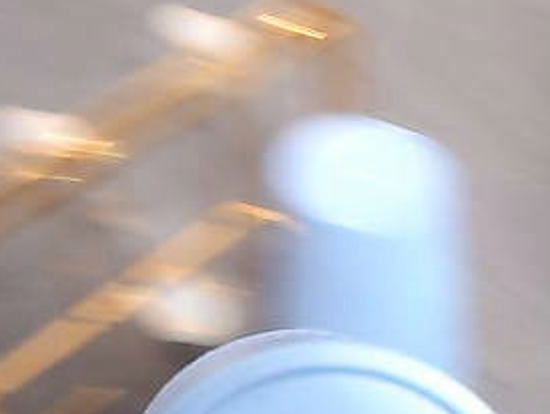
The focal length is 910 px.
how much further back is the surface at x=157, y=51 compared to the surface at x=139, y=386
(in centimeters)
14.7 centimetres.
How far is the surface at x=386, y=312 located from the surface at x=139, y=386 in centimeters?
15.9 centimetres.
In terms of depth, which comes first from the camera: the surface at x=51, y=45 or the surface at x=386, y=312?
The surface at x=386, y=312.
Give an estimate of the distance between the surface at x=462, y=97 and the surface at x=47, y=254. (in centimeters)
26.0 centimetres.
